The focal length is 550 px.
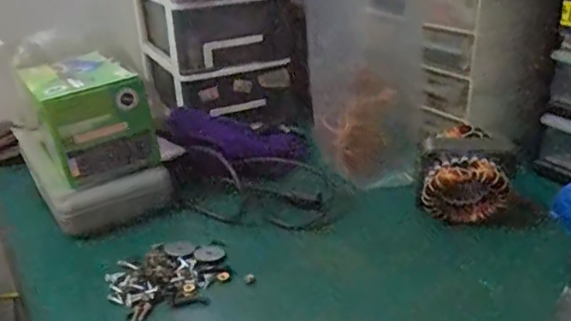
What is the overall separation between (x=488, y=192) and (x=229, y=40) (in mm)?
404

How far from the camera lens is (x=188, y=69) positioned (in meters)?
0.738

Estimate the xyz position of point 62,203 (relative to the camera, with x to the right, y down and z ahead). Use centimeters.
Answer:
(-22.4, 4.3, 55.0)

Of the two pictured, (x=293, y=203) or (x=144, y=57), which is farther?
(x=144, y=57)

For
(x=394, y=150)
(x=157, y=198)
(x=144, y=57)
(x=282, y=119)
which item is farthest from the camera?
(x=144, y=57)

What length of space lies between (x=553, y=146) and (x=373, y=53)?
27.9 cm

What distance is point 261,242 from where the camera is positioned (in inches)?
21.61

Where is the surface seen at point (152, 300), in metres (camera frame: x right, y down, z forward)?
(-0.116, 0.122, 0.475)

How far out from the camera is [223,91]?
78.0cm

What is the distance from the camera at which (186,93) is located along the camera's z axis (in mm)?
746

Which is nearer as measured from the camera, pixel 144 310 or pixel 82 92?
pixel 144 310

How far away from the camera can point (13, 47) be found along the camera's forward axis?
0.764 metres

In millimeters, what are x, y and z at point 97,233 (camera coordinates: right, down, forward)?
(-194, 75, 562)

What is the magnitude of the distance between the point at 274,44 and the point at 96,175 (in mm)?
339

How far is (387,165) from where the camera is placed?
731mm

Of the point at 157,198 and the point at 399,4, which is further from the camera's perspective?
the point at 399,4

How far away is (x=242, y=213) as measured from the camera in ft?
1.955

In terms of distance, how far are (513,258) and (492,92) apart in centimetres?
29.9

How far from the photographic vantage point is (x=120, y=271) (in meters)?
0.513

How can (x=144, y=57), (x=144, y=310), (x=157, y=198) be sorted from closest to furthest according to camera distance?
(x=144, y=310), (x=157, y=198), (x=144, y=57)

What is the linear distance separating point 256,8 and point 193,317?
0.465 meters

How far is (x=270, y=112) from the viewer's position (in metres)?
0.804

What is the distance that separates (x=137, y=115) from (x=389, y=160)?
13.20 inches
